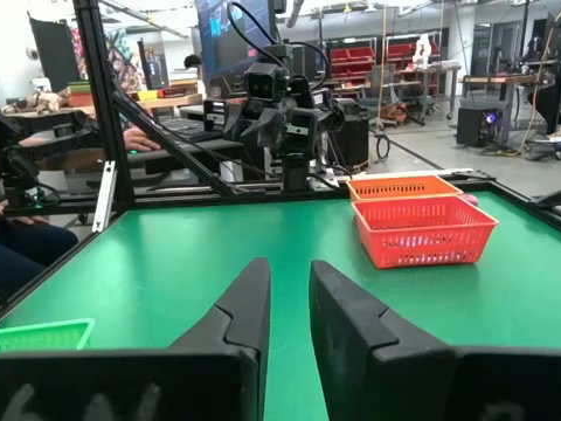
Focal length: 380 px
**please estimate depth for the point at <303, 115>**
Approximately 59.2 cm

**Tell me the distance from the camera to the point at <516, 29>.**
Approximately 413.0 cm

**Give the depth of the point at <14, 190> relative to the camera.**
Approximately 75.6 cm

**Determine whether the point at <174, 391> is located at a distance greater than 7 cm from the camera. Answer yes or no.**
No

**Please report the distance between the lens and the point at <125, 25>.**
Approximately 332.3 cm

